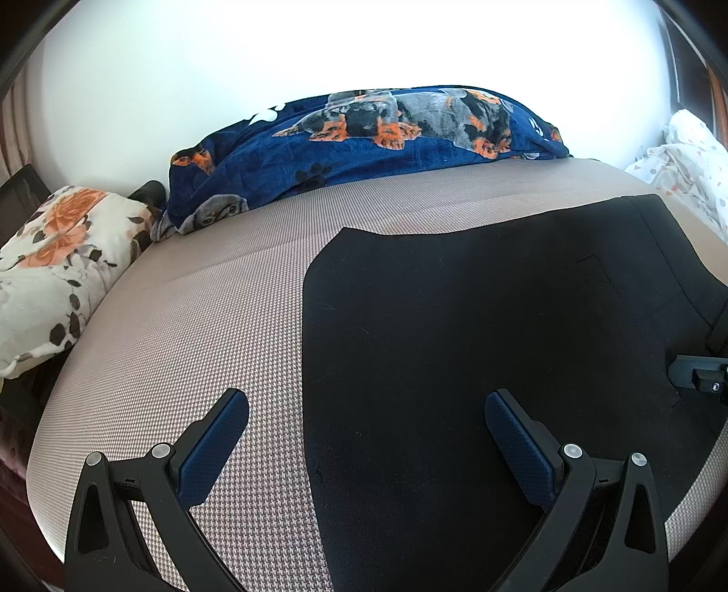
Tell me the distance from the viewpoint to point (467, 272).
(1) 151 mm
(2) 310 mm
(1) 151 mm
Does point (346, 293) sit beyond the 70 mm mark from the camera?
(1) Yes
(2) No
(1) Yes
I'd like the distance from the camera to point (229, 265).
(1) 275 mm
(2) 501 mm
(1) 275 mm
Along the camera's optical axis, how much farther is point (561, 227) than point (245, 443)?
(1) 6 mm
(2) 25 mm
(3) 50 mm
(4) 12 mm
(2) 25 mm
